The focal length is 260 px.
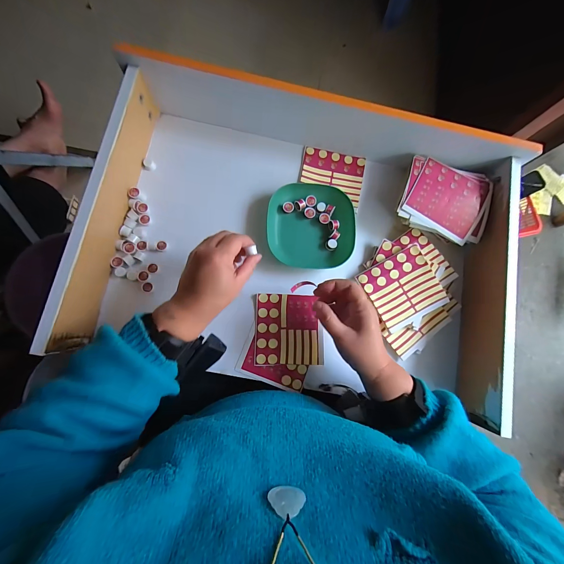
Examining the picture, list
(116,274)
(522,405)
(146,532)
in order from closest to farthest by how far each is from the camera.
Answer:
(146,532)
(116,274)
(522,405)

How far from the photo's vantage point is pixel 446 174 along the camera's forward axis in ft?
1.348

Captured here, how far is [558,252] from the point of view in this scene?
42.68 inches

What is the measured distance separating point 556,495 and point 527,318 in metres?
0.636

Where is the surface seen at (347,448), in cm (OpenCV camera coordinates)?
(5.6, 14.3, 22.6)

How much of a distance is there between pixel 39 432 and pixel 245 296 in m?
0.258

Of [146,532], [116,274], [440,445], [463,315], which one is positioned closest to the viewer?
[146,532]

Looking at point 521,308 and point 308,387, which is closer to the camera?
point 308,387

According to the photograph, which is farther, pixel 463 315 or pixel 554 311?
pixel 554 311

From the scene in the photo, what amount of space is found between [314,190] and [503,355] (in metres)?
0.353

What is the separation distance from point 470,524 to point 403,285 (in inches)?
11.52

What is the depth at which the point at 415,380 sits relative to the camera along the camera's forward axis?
0.318 m

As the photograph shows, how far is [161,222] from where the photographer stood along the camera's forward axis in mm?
410

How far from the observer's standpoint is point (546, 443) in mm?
1003

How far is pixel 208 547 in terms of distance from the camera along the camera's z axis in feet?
0.512

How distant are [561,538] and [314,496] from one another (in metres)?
0.228

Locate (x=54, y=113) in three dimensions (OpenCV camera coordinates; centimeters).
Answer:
(-61.3, -45.4, 70.7)

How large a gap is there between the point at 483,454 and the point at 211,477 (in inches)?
10.92

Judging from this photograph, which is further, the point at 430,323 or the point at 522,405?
the point at 522,405

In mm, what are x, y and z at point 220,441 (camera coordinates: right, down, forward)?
(-52, 135, 222)

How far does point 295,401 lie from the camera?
1.147 feet

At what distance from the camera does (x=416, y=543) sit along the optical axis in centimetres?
17.3

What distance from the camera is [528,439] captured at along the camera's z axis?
3.232 feet
